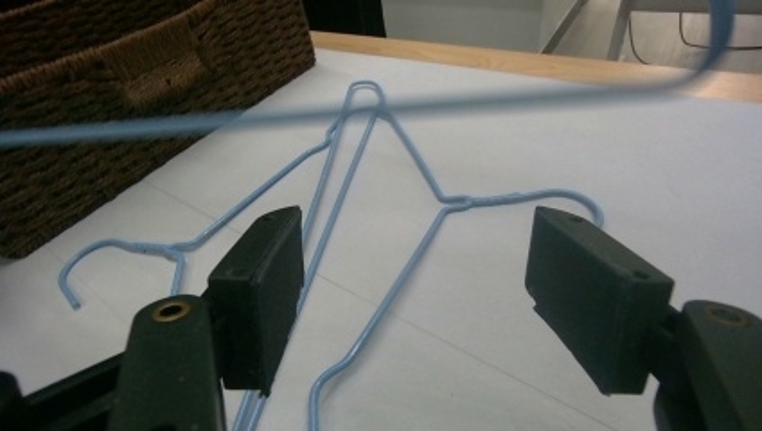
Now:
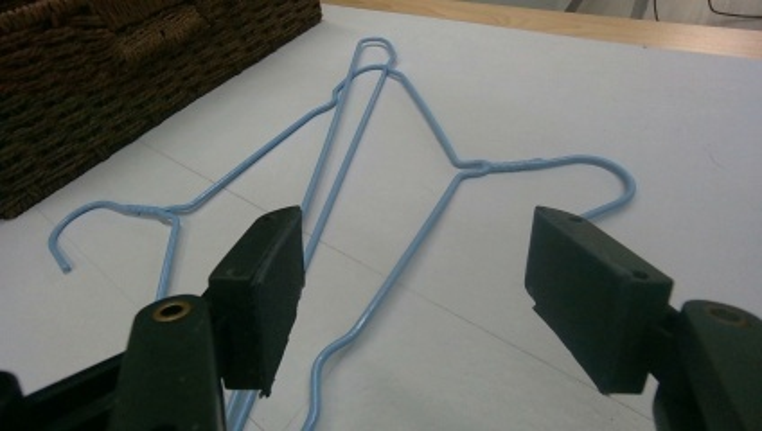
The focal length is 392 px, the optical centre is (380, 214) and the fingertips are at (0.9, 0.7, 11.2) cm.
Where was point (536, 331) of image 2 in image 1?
[519, 353]
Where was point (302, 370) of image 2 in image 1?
[301, 397]
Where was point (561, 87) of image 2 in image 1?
[537, 125]
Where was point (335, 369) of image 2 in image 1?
[331, 394]
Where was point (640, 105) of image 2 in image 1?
[608, 141]
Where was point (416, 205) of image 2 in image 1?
[404, 239]
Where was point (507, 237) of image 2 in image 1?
[489, 267]
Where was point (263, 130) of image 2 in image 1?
[261, 169]
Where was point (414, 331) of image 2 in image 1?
[404, 356]
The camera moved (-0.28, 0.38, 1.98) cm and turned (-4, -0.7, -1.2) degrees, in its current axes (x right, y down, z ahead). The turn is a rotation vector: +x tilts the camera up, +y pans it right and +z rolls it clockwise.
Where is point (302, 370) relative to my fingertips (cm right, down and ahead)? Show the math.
Same point in image 1: (301, 397)
Lens distortion: small
Without the rotation = (301, 397) rotated by (4, 0.7, 1.2) degrees = (305, 363)
Disparity in y = 363 - 370 = -7 px, too small to triangulate
Estimated depth: about 18.5 cm
Right of the camera = (x - centre x) * depth / focal length = (302 - 380) * 18.5 / 392 = -3.7 cm
Down from the camera = (y - centre y) * depth / focal length = (370 - 214) * 18.5 / 392 = 7.4 cm
Offset = (right, down, depth) - fingertips = (-3.7, 7.4, 18.5) - (0.9, 0.7, 11.2) = (-4.6, 6.7, 7.3) cm
Would closing now pinch that exact spot? no
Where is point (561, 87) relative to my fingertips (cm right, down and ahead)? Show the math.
Same point in image 1: (537, 125)
Lens distortion: small, but the parallax is too slight for a reliable depth
Estimated depth: about 30.4 cm
Right of the camera: about 14.2 cm
Down from the camera: about -10.0 cm
Offset = (right, down, depth) - fingertips = (14.2, -10.0, 30.4) - (0.9, 0.7, 11.2) = (13.3, -10.7, 19.2) cm
Would closing now pinch that exact spot? no
